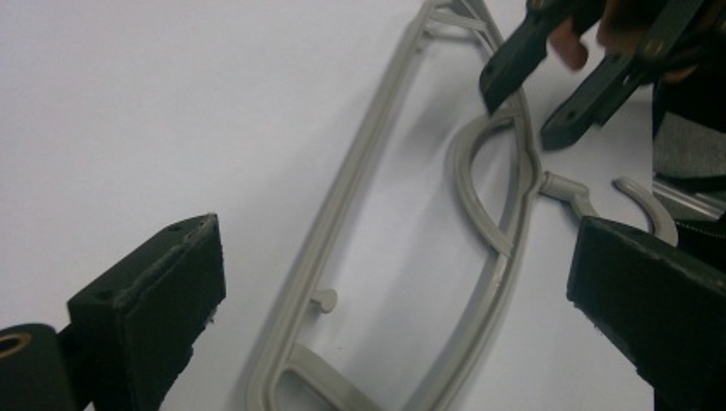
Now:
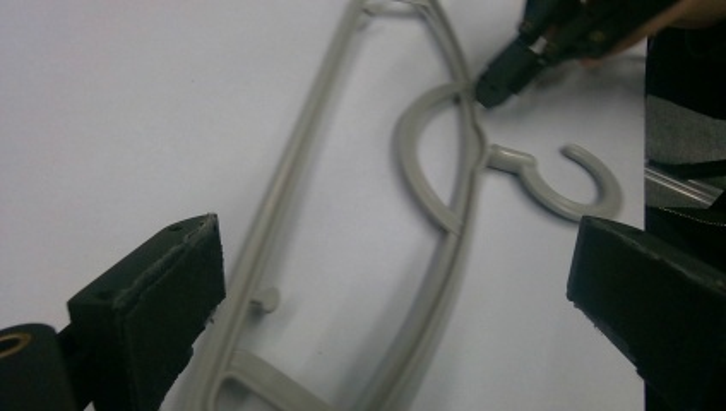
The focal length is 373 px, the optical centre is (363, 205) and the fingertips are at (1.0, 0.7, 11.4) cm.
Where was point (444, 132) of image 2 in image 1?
[498, 156]
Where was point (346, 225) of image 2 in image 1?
[401, 236]
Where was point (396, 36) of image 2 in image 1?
[451, 61]
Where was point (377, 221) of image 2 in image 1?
[431, 236]
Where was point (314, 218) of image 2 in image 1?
[369, 227]
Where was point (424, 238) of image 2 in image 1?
[475, 256]
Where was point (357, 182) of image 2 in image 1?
[411, 198]
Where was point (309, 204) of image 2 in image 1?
[364, 214]
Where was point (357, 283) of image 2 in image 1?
[409, 290]
